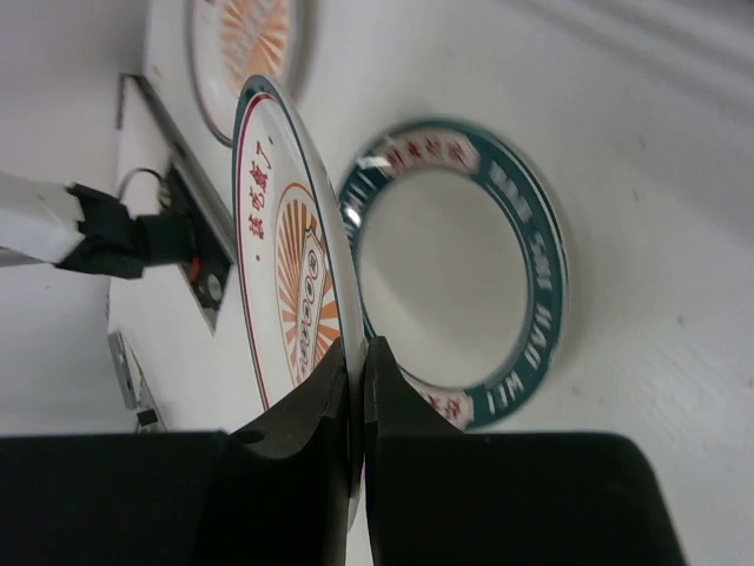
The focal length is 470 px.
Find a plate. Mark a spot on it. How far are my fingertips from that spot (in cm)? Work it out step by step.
Where the fingertips would meet: at (363, 346), depth ≈ 14.9 cm
Plate: at (454, 230), depth ≈ 26.6 cm
Forward = object depth - fingertip depth = 26.6 - 14.9 = 11.7 cm
Right of the fingertips ≈ 4.8 cm
Down from the fingertips ≈ -5.1 cm
Distance = √(forward² + right² + down²) = √(11.7² + 4.8² + (-5.1)²) = 13.6 cm
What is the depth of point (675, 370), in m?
0.20
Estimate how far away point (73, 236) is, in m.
0.44
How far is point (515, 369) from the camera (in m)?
0.24
